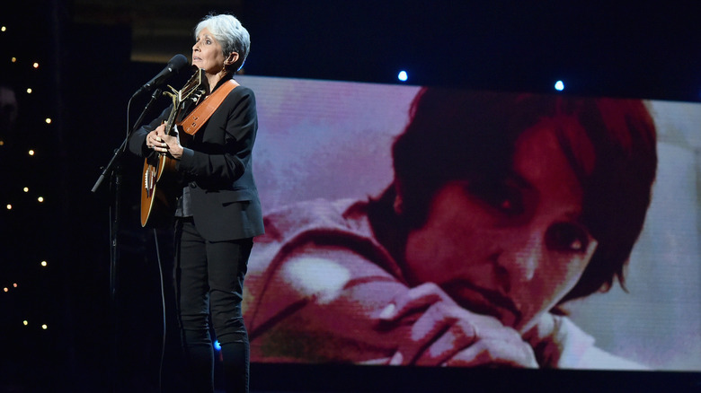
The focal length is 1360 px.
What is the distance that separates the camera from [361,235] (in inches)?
289

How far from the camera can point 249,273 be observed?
23.4 ft

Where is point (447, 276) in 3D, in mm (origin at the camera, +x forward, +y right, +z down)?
(7395, 526, 438)

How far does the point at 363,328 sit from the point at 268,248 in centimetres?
66

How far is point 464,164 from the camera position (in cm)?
750

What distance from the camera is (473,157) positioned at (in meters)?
7.53

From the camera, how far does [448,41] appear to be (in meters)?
7.68

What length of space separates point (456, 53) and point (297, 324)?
1.80 meters

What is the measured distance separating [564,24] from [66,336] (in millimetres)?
3318

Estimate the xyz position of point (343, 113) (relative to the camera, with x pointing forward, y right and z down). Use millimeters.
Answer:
(7383, -37, -452)

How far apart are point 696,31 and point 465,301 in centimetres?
223

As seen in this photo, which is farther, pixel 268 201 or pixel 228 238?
pixel 268 201

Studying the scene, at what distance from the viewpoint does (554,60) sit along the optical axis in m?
7.81

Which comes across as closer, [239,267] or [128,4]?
[239,267]

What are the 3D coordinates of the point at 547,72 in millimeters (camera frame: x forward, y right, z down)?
(7785, 1131, -714)

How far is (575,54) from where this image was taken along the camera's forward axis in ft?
25.7

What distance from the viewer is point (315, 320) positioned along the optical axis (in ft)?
23.6

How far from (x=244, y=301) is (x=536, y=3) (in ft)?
7.95

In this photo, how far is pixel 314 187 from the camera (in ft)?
23.9

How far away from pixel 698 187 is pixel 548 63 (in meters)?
1.12
